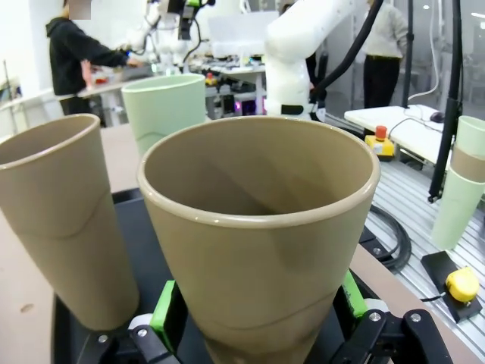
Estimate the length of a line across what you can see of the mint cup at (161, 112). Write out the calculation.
Physical size ~ 7.8 cm
Edges: (128, 121), (205, 101)
Apparent size = sqrt((205 - 128)**2 + (121 - 101)**2) = 80 px
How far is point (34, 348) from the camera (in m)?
0.161
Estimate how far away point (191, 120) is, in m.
0.259
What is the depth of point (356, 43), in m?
0.522
